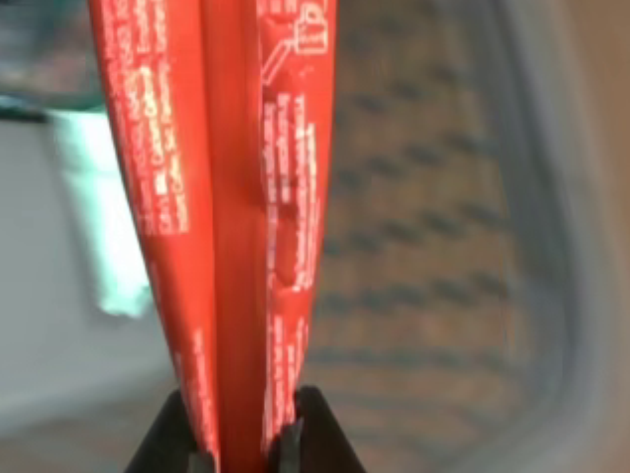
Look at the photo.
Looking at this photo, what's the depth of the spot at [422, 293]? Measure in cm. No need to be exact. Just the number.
33
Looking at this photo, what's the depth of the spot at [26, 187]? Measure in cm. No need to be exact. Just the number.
36
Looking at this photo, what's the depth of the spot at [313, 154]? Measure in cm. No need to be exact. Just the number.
8
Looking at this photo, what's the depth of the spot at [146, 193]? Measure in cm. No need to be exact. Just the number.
7
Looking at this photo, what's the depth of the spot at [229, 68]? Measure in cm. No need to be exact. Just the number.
7
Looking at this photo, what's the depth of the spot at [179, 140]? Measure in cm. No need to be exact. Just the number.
7
